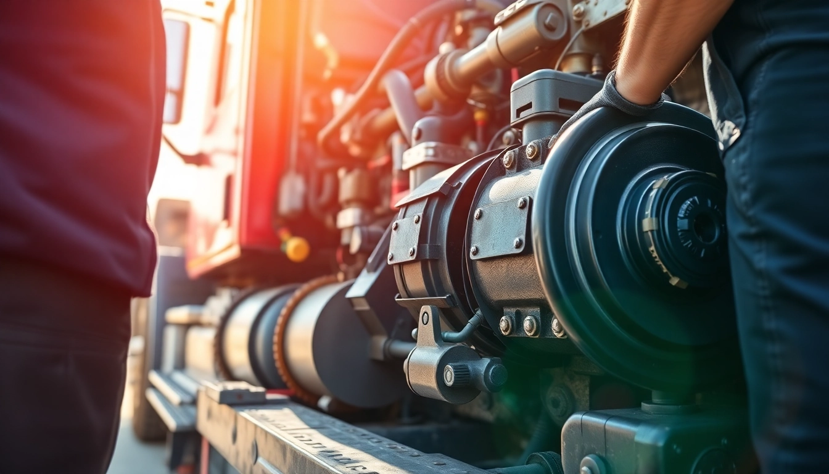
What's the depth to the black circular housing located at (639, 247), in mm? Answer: approx. 1253 mm
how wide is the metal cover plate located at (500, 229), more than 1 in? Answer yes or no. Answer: yes
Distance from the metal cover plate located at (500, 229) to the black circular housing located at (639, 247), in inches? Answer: approx. 8.3 in
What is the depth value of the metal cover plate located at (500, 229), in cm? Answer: approx. 139.3 cm
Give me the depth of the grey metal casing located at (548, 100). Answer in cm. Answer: approx. 148.4 cm
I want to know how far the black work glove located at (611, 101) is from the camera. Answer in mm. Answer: approx. 1306 mm
